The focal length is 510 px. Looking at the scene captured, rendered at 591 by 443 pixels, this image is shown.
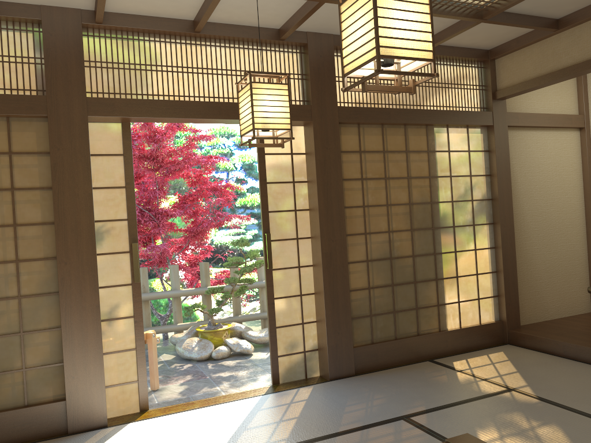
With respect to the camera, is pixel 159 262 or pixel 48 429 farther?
pixel 159 262

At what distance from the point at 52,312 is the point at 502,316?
4.18m

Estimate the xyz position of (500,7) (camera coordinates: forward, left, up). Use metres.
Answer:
(3.95, -1.58, 1.66)

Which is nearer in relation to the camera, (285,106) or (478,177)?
(285,106)

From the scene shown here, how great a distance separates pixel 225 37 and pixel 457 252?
9.77 ft

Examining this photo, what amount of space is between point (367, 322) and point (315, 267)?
716mm

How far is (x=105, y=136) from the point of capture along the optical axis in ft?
12.8

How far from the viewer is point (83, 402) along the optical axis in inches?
142

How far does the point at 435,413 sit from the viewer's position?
350 centimetres

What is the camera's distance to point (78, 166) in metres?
3.62

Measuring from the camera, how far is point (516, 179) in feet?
17.7

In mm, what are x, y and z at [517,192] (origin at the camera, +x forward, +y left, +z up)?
(5404, -2343, 302)

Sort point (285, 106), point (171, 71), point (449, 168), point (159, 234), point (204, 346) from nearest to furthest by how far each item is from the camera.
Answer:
point (285, 106) → point (171, 71) → point (449, 168) → point (204, 346) → point (159, 234)

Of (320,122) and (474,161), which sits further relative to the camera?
(474,161)

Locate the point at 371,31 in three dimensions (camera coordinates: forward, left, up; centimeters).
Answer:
(159, -24, 59)

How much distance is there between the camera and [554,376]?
410 cm

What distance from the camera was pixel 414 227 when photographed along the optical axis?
4.89 meters

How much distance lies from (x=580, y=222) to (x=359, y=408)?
3.71m

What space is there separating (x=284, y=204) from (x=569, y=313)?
3.56 metres

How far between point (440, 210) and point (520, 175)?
3.68 ft

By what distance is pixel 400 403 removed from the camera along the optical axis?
373 cm

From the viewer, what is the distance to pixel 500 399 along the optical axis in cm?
368

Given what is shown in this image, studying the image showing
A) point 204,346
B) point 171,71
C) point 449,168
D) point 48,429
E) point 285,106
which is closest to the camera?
point 285,106
